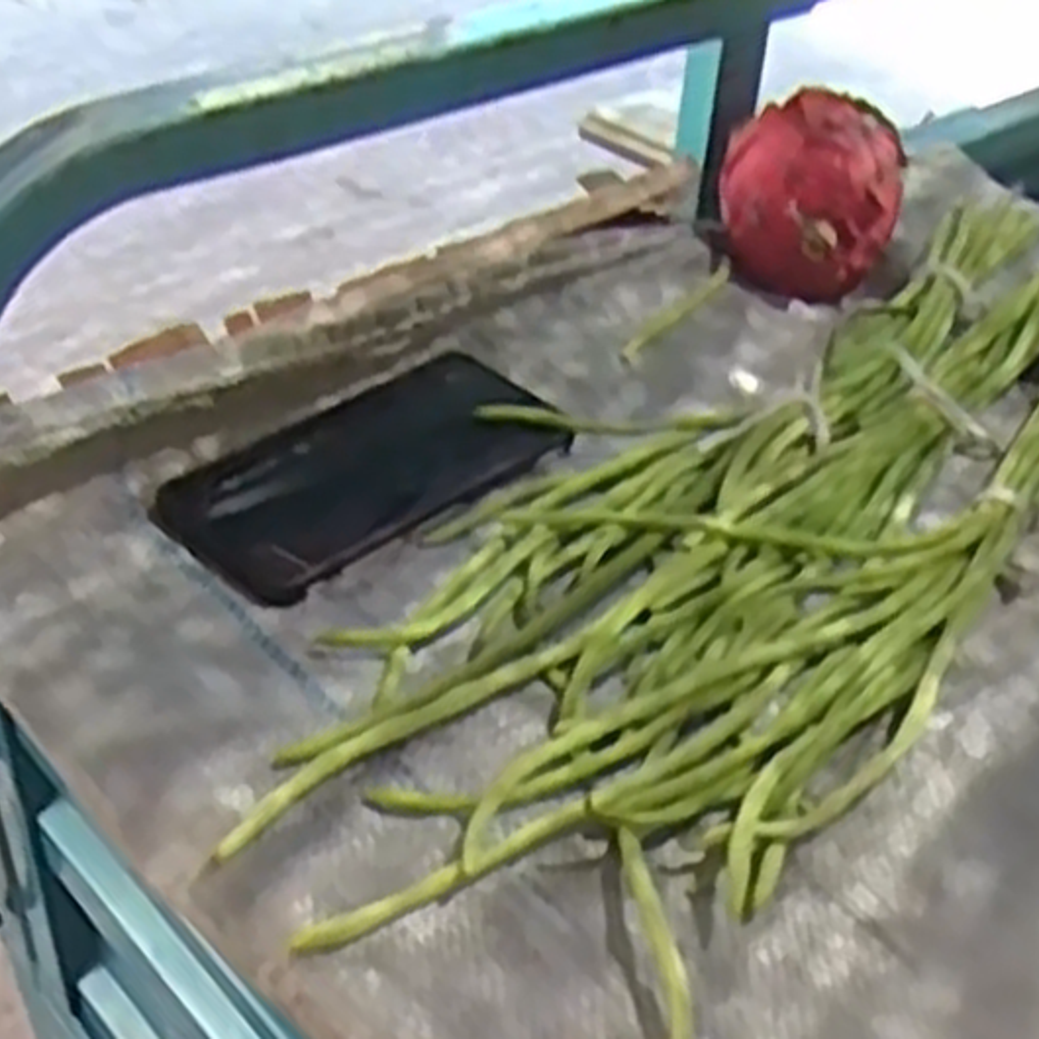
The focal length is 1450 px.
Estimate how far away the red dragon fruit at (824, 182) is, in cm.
76.6
